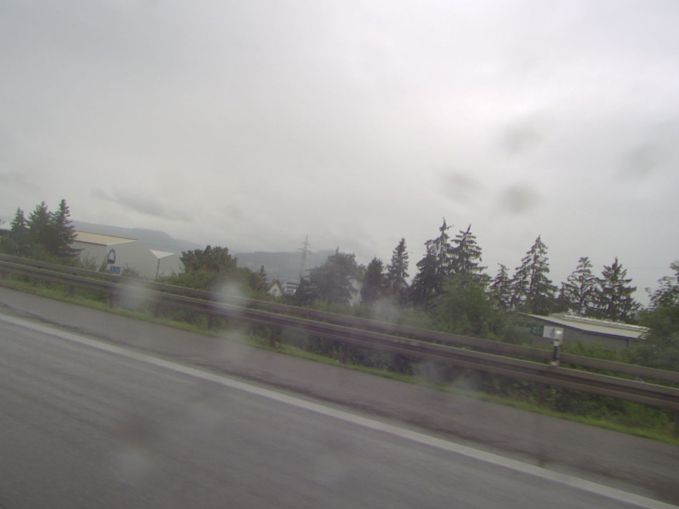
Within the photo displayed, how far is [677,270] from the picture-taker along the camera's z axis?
14.3 metres

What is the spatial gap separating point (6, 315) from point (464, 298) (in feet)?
35.4

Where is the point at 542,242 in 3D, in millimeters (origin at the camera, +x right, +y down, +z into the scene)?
(27437, -1586, 71935)

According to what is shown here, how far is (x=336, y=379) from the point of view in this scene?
28.5 ft

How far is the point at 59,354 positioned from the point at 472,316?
1060 centimetres

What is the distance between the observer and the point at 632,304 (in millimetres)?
72681

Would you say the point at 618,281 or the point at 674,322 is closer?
the point at 674,322

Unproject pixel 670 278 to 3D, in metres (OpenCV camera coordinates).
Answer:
(10.16, 0.71, 16.15)

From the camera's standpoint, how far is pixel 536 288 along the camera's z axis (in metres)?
68.6

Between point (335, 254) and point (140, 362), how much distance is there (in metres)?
56.6

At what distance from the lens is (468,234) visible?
6724 centimetres

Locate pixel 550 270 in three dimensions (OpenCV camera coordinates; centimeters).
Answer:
(2784, 199, 7015)

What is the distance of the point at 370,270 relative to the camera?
64.1 metres

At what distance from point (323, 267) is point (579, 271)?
128 feet

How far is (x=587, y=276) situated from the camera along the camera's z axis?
76.1 m

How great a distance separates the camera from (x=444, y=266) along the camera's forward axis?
68.1 meters

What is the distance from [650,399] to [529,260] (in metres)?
68.4

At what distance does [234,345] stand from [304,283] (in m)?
50.9

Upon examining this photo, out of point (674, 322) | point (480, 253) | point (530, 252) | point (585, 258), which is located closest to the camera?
point (674, 322)

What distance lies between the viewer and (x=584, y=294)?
7523 cm

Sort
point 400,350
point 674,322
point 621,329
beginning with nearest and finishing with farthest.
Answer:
point 400,350
point 674,322
point 621,329

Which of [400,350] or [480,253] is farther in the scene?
[480,253]
